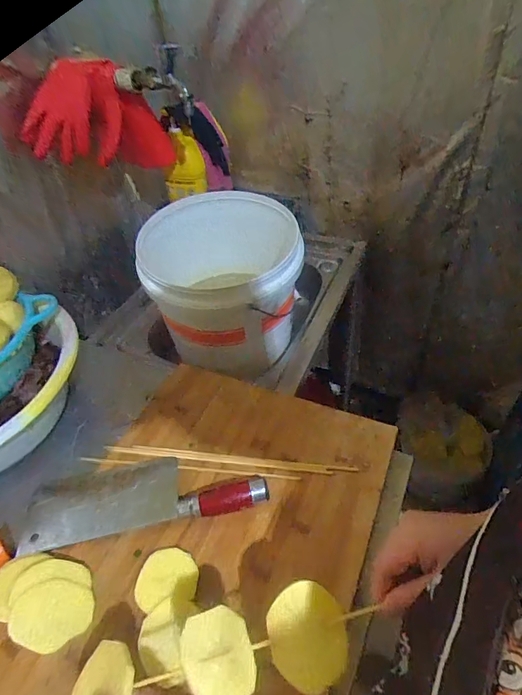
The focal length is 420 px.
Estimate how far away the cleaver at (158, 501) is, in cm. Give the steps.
Edge pixels: (22, 535), (267, 483)
Physical span: about 31.5 cm
Apparent span = sqrt((267 - 22)^2 + (535 - 483)^2) = 250 px
Distance = focal length * physical span / apparent span = 420 * 31.5 / 250 = 52.9 cm
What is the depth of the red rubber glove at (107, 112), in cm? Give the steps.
Edge pixels: (21, 139), (170, 140)
Physical span: about 33.5 cm
Apparent span = sqrt((170 - 21)^2 + (140 - 139)^2) = 149 px
Distance = focal length * physical span / apparent span = 420 * 33.5 / 149 = 94.4 cm
